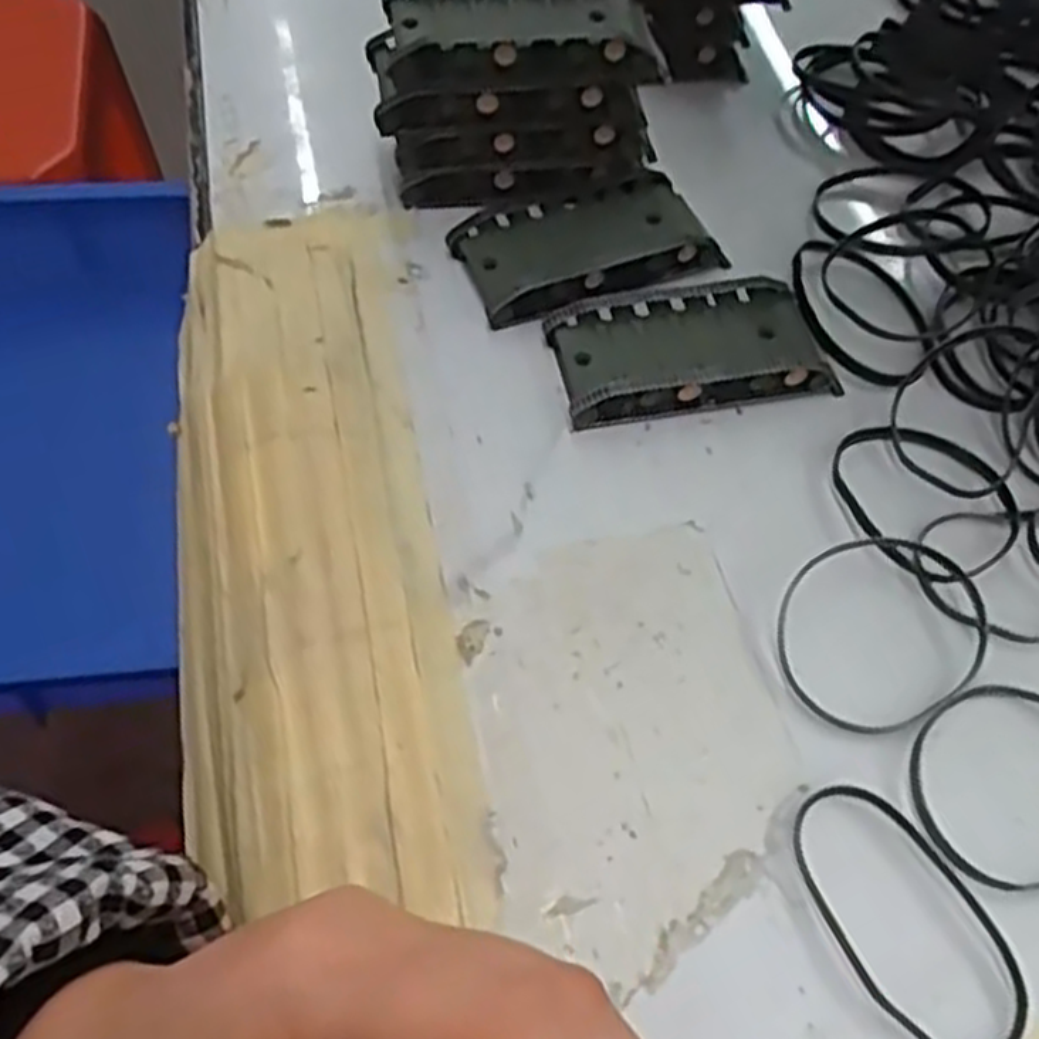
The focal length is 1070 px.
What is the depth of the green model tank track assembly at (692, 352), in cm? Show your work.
Edge pixels: (557, 367), (810, 333)
True size: about 8.8 cm
Apparent size = sqrt((810 - 557)^2 + (367 - 333)^2) = 255 px
Depth = focal length * true size / apparent size = 1070 * 8.8 / 255 = 36.9 cm
